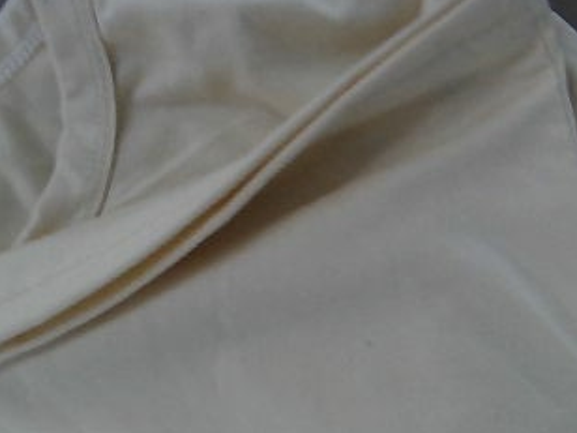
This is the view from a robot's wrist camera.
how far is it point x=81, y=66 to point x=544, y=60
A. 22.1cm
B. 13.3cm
B.
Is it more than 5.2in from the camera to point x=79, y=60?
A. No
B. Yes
B.
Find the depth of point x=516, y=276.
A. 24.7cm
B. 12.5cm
A.
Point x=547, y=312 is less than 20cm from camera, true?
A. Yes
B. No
B.
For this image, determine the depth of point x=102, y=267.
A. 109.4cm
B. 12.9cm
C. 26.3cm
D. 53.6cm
C.
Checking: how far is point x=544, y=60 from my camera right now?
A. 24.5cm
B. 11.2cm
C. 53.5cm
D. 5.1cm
A.
